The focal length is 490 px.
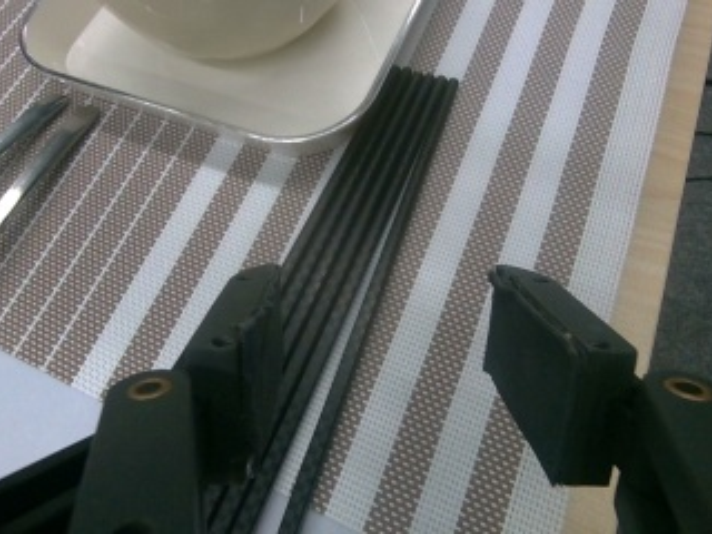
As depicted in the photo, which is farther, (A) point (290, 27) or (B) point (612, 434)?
(A) point (290, 27)

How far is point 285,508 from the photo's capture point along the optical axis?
0.14 metres

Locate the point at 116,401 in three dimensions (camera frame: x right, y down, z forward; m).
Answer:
(-0.031, 0.018, 0.062)

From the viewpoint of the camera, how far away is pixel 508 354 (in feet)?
0.29

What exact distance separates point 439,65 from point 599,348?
0.15 m

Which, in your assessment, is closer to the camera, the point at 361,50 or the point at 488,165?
the point at 488,165

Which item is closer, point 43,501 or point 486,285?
point 43,501

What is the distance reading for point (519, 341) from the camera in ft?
0.28

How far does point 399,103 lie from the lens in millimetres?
183

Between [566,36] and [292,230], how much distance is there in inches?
5.33

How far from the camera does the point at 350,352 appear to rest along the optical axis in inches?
5.88

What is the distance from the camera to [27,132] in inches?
7.40

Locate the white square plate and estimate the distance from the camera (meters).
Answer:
(239,94), 0.192 meters

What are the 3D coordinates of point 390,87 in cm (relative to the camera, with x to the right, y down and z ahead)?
(1.3, -6.9, 18.7)

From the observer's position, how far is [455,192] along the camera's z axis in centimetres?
17.1

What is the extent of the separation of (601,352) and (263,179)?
13.7 centimetres

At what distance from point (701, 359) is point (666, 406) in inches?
34.10

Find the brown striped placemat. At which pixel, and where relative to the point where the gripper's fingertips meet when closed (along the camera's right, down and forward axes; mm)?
[526,167], offset (55, -42, 61)

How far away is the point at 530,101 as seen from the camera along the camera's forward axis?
184mm
